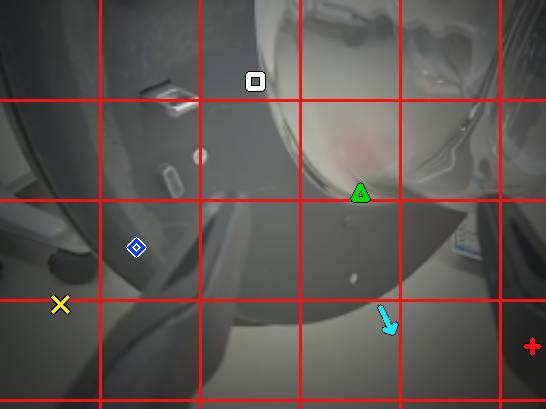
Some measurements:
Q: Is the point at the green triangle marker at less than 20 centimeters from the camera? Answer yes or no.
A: no
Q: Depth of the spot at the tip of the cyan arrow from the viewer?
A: about 66.7 centimeters
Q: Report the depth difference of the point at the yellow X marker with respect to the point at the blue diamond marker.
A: about 52.2 centimeters
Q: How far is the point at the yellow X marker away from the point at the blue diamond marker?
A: about 56.7 centimeters
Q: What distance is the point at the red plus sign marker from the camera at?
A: about 7.2 centimeters
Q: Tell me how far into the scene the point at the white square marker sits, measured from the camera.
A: about 23.8 centimeters
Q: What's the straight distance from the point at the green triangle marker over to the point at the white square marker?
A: about 9.7 centimeters
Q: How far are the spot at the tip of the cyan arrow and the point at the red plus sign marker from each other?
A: about 61.7 centimeters
